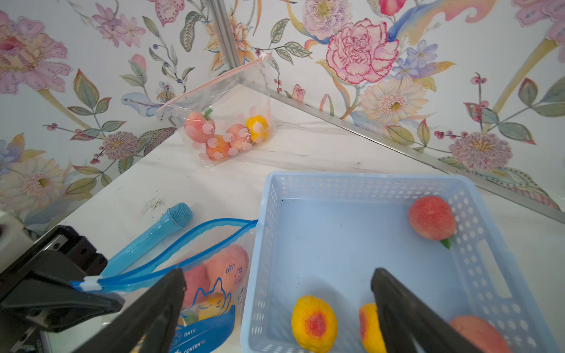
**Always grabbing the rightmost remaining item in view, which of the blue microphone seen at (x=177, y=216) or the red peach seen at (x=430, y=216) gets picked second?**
the blue microphone

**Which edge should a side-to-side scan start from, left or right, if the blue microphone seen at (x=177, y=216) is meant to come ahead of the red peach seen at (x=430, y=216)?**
left

